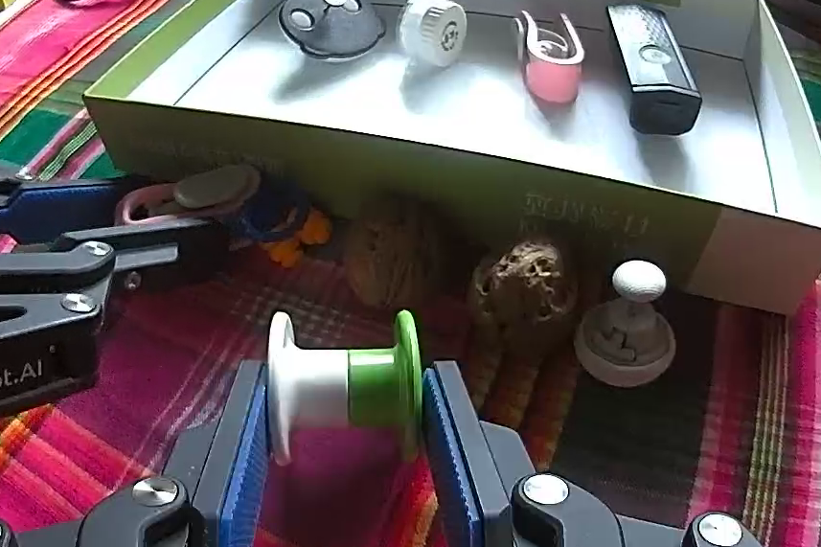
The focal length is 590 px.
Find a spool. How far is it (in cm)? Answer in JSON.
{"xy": [337, 390], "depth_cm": 11.4}
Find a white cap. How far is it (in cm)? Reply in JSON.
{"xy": [433, 27], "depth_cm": 21.5}
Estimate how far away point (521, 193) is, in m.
0.144
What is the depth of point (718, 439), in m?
0.117
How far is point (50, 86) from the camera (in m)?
0.285
